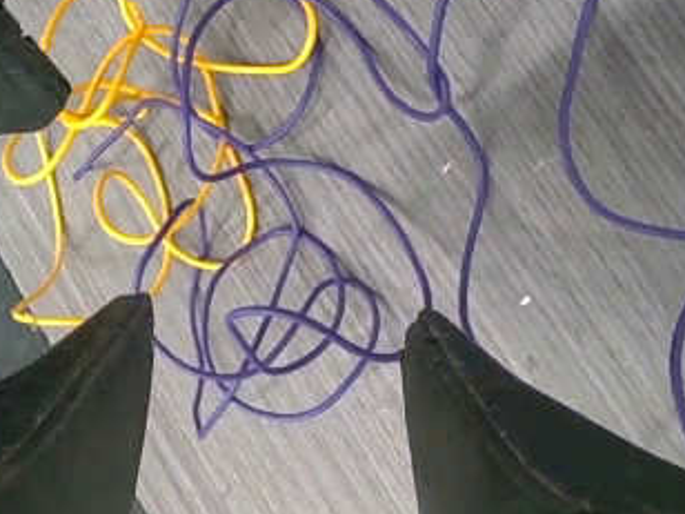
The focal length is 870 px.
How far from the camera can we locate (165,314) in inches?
10.52

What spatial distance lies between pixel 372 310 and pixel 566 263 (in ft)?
0.166

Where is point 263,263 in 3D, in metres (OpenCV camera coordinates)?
(-0.022, 0.002, 0.238)

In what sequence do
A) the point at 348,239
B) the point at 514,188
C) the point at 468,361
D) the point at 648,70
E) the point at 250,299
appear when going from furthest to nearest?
1. the point at 250,299
2. the point at 348,239
3. the point at 514,188
4. the point at 648,70
5. the point at 468,361

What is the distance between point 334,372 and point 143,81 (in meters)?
0.098

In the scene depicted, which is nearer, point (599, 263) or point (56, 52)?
point (599, 263)

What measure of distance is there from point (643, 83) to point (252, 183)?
104mm

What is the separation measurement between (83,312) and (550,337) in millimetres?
163

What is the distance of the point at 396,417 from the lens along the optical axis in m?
0.228

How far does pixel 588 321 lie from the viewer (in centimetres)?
19.1

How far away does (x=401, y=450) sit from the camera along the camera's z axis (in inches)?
9.08

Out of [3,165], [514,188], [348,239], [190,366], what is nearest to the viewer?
[514,188]

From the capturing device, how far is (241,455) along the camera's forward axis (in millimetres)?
267

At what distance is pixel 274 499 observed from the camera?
26.4cm

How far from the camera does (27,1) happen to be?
261 millimetres

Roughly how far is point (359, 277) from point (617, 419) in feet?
0.225

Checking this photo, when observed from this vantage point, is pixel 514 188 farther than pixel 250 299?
No

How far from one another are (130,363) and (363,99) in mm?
100

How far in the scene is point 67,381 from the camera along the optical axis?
0.341ft

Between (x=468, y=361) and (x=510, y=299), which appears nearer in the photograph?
(x=468, y=361)

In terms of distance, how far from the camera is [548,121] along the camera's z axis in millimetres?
182

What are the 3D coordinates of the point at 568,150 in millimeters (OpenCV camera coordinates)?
(44, -21, 173)

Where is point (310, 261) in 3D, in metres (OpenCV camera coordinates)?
(-0.009, 0.001, 0.229)
